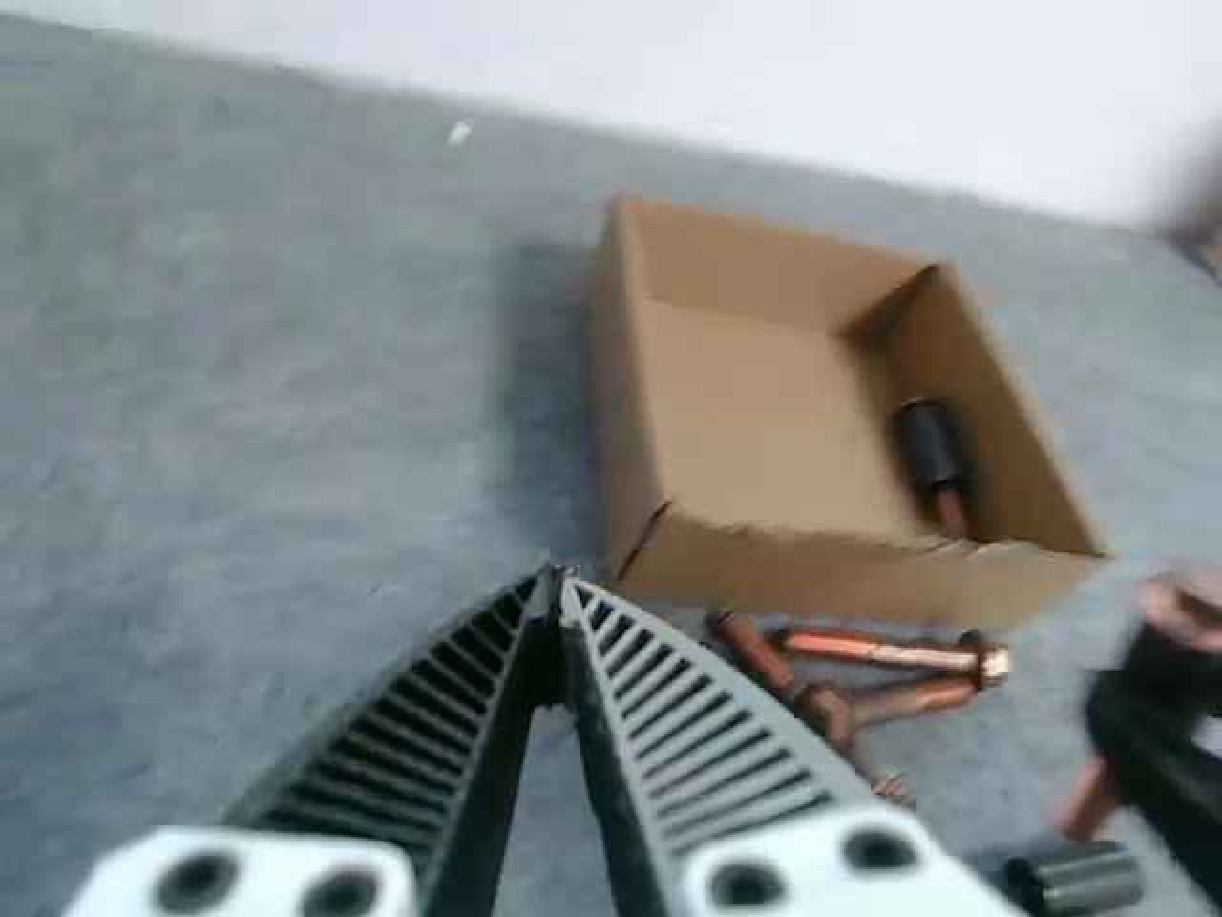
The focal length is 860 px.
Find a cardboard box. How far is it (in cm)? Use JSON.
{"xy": [760, 348], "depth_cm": 37.8}
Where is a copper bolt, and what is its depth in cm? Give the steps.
Location: (974, 658)
Endpoints: (792, 626), (1010, 665)
Apparent size = √((1010 - 792)² + (665 - 626)²) = 221 px
Physical size ≈ 7.1 cm
Distance = focal length × physical size / apparent size = 860 × 7.1 / 221 = 27.6 cm
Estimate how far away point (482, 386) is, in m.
0.32
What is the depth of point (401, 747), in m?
0.09
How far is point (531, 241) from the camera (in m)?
0.39
